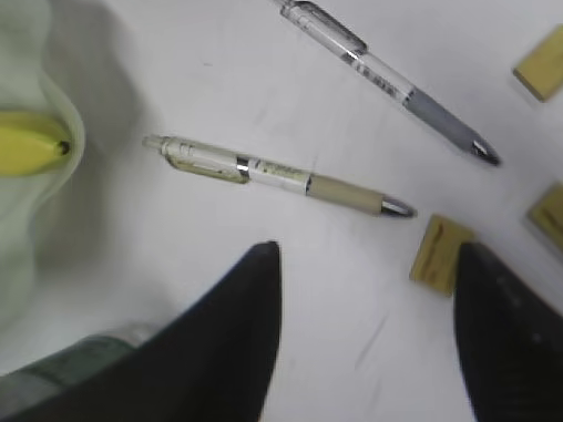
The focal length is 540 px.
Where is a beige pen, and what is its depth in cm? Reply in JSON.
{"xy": [278, 176], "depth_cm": 28.0}
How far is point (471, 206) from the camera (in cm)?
26.7
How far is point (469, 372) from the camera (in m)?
0.107
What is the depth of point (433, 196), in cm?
27.0
